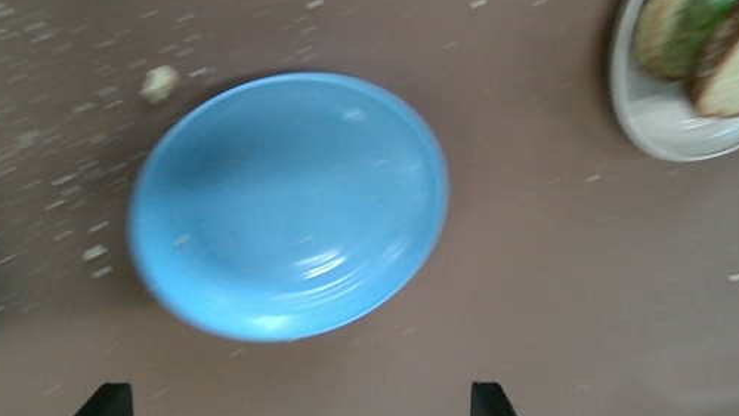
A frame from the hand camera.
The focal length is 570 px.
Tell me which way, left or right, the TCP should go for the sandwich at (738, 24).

Relative to my fingers, the sandwich at (738, 24) is on my right.

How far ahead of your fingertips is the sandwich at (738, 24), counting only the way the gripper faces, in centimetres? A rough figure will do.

To be level with the sandwich at (738, 24), the gripper must still advance 17 cm.

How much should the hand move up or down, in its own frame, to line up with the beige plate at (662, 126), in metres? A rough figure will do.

The up/down offset of the beige plate at (662, 126) from the tool axis, in the end effector's frame, is 0.08 m up.

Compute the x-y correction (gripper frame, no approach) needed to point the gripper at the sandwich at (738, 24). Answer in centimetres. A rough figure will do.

The sideways and vertical offset from the gripper's axis to the sandwich at (738, 24) is 24 cm right and 13 cm up.

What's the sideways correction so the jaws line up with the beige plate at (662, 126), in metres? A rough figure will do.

The side-to-side move that centers the gripper on the beige plate at (662, 126) is 0.24 m right.

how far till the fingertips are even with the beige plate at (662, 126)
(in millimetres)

Depth-wise, along the approach, the beige plate at (662, 126) lies in front of the fingers by 257 mm.

